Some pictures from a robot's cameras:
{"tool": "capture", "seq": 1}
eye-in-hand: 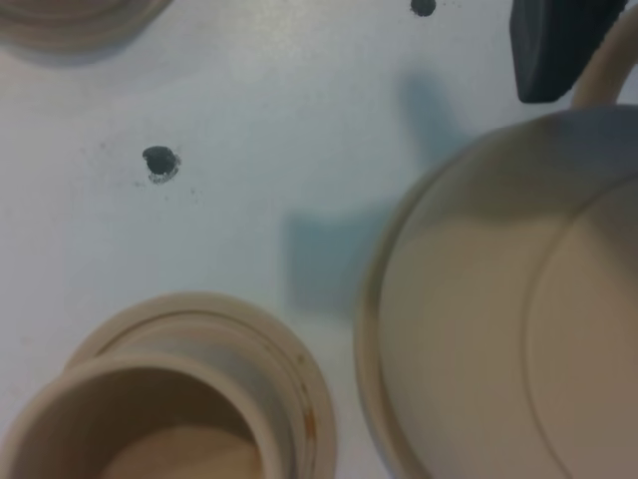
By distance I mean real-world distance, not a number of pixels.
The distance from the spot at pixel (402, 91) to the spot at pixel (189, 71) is 5.9 centimetres.
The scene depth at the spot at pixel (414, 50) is 16.9 centimetres.
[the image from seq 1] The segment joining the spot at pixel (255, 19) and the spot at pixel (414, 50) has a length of 4.5 centimetres.
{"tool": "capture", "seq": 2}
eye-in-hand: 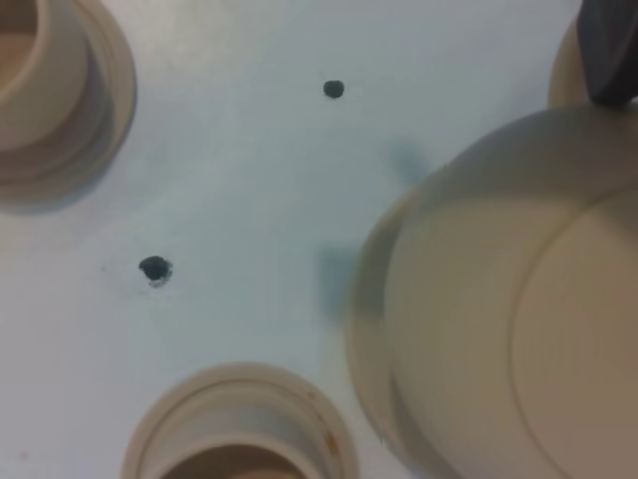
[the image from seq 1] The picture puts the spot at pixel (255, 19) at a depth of 16.8 centimetres.
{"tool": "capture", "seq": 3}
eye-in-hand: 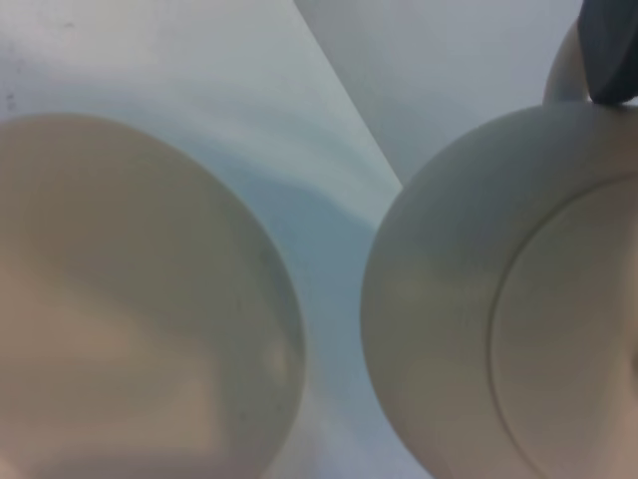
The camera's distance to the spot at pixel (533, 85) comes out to 21.9 centimetres.
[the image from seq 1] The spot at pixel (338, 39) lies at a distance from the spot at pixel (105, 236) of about 8.6 centimetres.
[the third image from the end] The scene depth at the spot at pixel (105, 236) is 17.2 centimetres.
